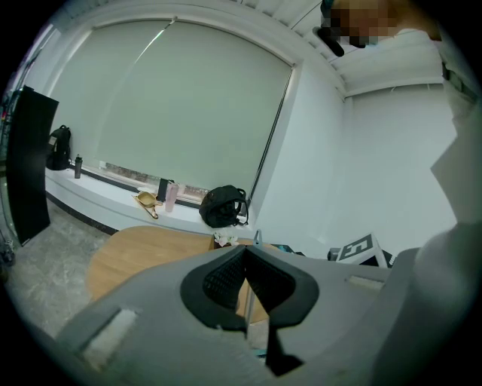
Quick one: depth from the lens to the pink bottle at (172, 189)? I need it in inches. 32.3 inches from the camera.
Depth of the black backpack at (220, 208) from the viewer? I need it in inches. The black backpack at (220, 208) sits about 34.6 inches away.
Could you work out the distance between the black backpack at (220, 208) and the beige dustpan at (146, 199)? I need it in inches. My estimate is 25.8 inches.
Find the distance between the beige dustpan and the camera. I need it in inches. Somewhere near 31.7 inches.
